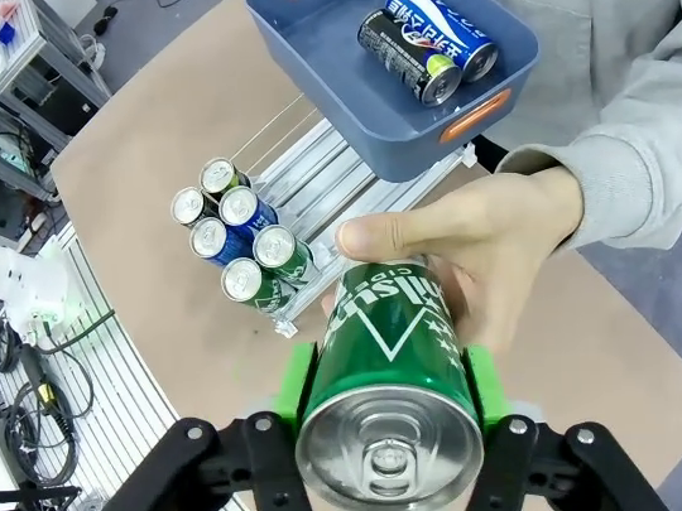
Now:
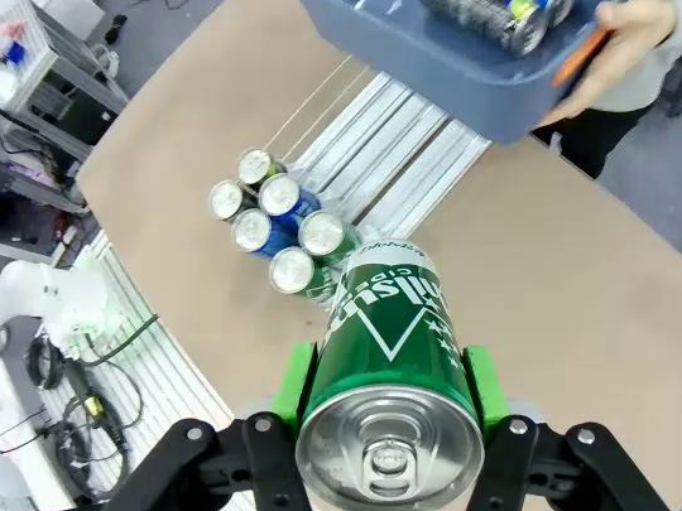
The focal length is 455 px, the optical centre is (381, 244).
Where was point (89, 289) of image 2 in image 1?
[51, 278]
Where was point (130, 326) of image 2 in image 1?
[88, 318]
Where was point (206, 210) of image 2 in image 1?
[169, 213]
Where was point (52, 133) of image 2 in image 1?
[32, 118]
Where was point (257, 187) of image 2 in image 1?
[218, 196]
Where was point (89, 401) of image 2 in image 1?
[41, 388]
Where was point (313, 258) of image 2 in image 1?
[264, 269]
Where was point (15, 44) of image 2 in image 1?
[7, 25]
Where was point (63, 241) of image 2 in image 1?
[31, 228]
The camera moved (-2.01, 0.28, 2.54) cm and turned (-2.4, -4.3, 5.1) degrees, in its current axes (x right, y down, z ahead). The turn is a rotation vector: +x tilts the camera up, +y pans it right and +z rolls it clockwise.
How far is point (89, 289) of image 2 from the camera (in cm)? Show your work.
Same point in image 1: (51, 278)
Lens distortion: too large to triangulate
Depth by eye ≈ 83.5 cm
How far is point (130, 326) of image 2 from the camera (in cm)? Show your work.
Same point in image 1: (88, 318)
Lens distortion: too large to triangulate
Depth by eye ≈ 86.4 cm
